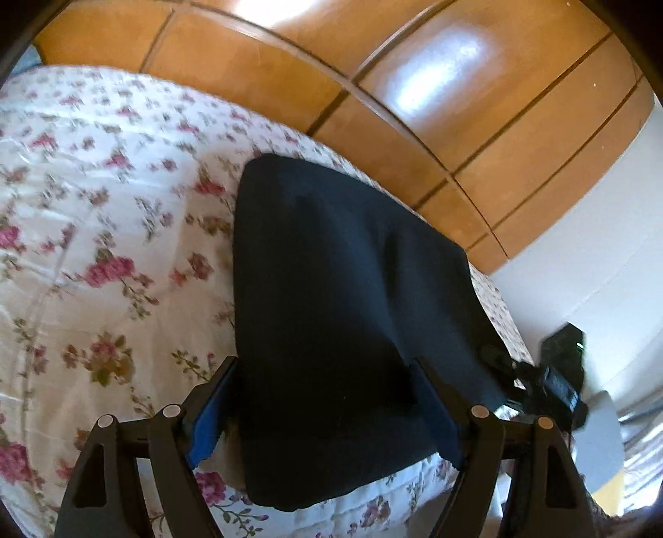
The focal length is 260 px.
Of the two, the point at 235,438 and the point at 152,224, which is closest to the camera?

the point at 235,438

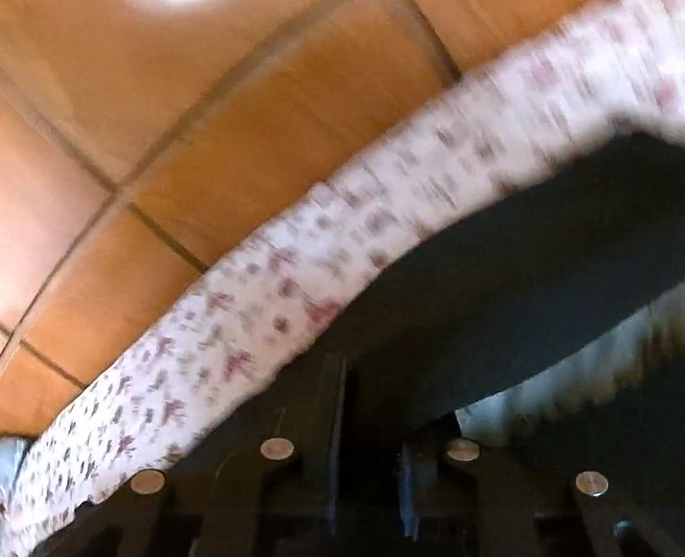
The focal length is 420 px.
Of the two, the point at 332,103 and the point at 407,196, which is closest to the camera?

the point at 407,196

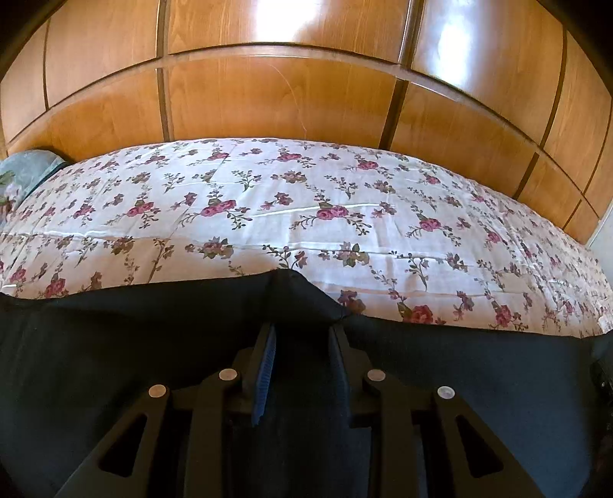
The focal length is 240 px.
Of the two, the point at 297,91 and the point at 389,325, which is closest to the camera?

the point at 389,325

